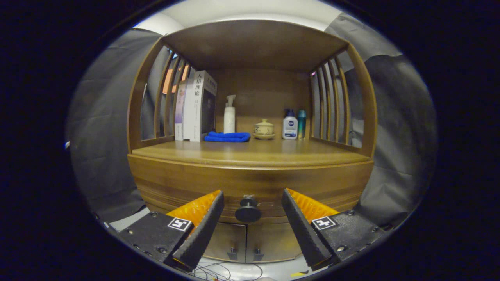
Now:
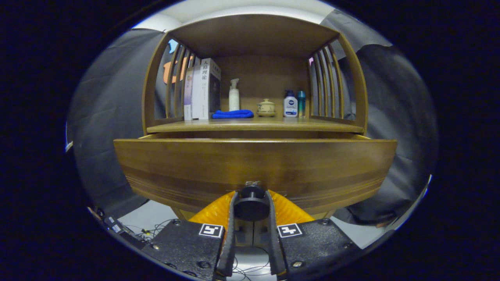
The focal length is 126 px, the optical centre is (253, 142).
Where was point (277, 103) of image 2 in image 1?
[275, 123]
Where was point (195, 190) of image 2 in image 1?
hidden
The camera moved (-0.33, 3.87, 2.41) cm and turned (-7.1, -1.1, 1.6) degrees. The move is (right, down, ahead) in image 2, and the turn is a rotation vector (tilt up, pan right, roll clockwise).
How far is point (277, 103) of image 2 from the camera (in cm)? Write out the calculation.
In image 1: (275, 123)
Lens distortion: too large to triangulate
Depth by eye ~ 63.1 cm
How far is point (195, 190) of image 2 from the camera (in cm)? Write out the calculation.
In image 1: hidden, so can't triangulate
Depth by eye ~ 14.2 cm
